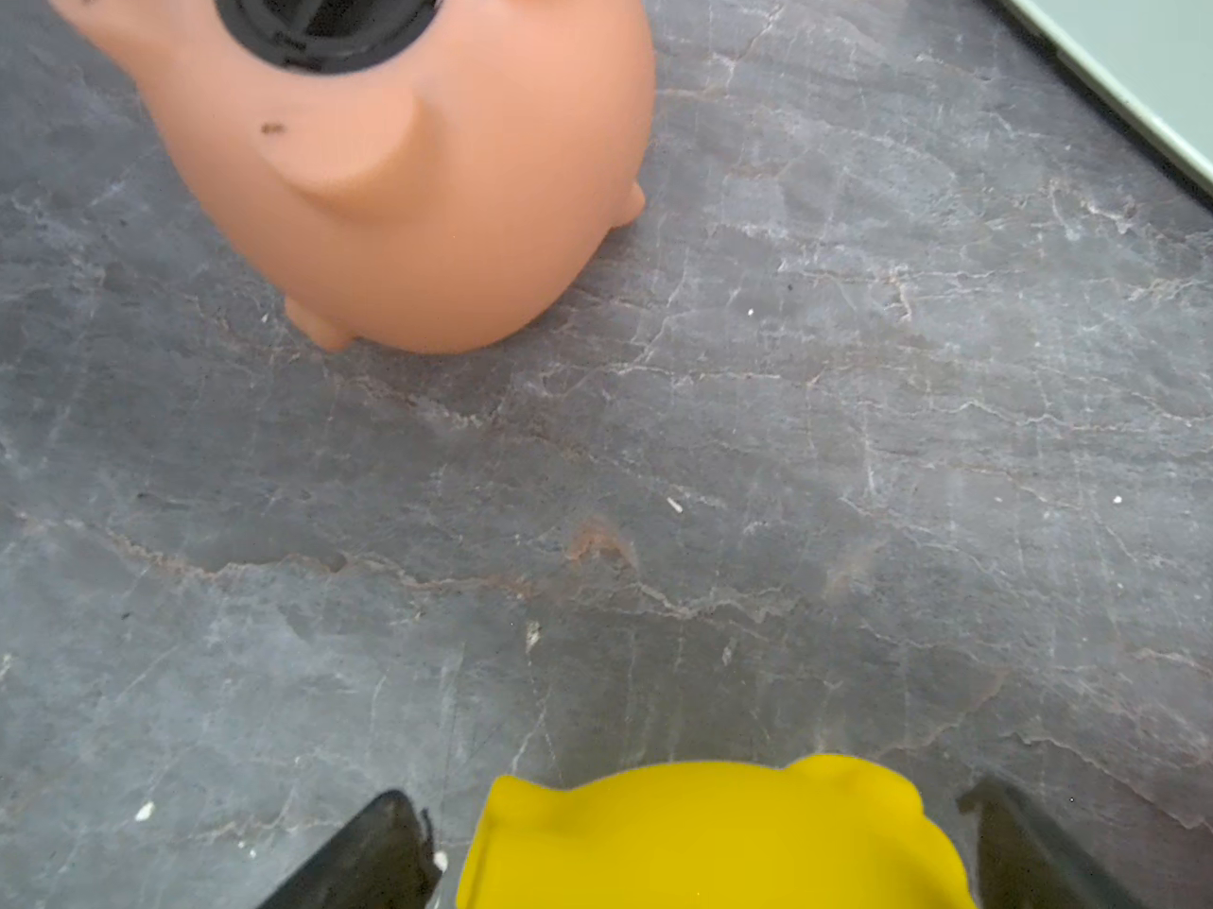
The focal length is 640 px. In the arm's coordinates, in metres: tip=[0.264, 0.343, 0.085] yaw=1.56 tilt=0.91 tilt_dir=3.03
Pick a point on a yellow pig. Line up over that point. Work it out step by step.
Yellow pig: at (721, 902)
Going straight down, the gripper lands at: (663, 801)
Gap right in the picture ≈ 0.001 m
Gap up in the picture ≈ -0.008 m
Picture right, in the arm's axes = (cos(yaw), sin(yaw)) = (cos(1.56), sin(1.56)) = (0.011, 1.000)
Picture up, in the arm's axes = (-sin(yaw), cos(yaw)) = (-1.000, 0.011)
Move = gap right * picture right + gap up * picture up = 0.001 * (0.011, 1.000) + (-0.008) * (-1.000, 0.011) = (0.008, 0.001) m
New position = tip + move = (0.264, 0.343) + (0.008, 0.001) = (0.272, 0.344) m
Length of the move = sqrt(0.008^2 + 0.001^2) = 0.008 m
Lined up already (within 0.02 m)? 0.008 < 0.02, so yes
